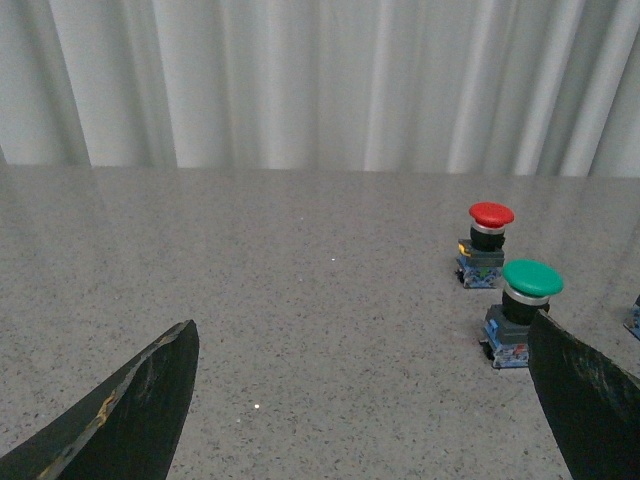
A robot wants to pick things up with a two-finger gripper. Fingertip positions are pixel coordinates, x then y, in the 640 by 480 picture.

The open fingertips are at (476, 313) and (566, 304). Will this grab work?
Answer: Yes

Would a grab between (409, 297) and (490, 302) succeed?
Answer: No

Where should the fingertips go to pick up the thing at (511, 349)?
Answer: [[479, 295], [569, 324]]

